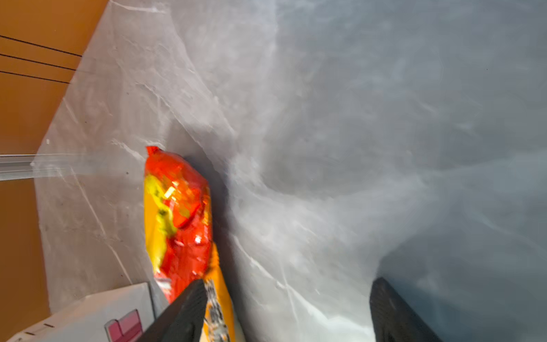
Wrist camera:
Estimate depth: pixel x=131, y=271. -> 25.5 cm
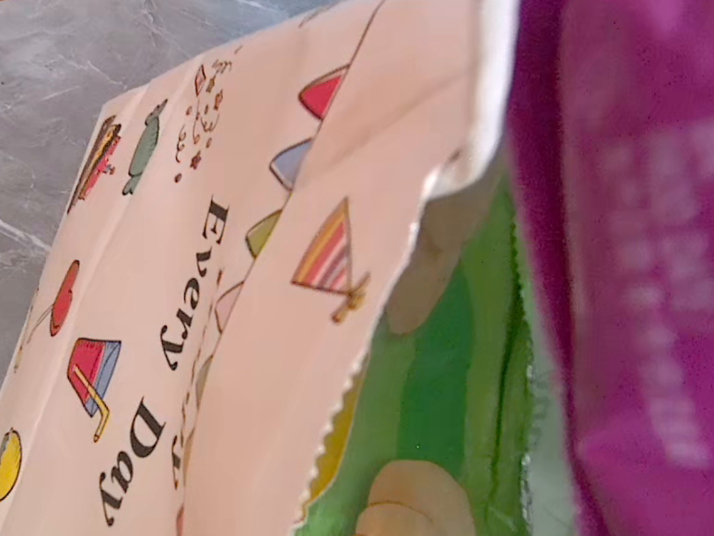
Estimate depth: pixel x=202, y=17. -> 48.5 cm
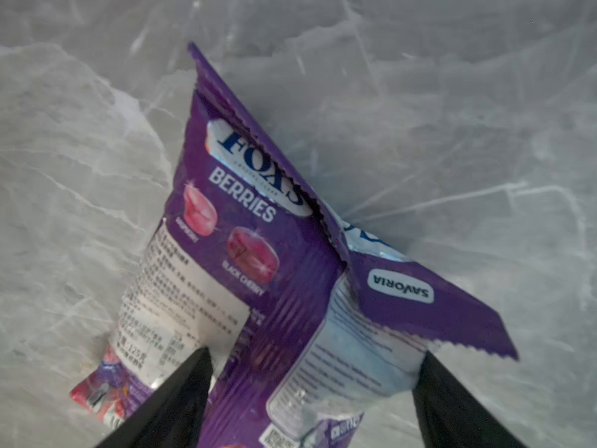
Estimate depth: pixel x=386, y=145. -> 10.7 cm
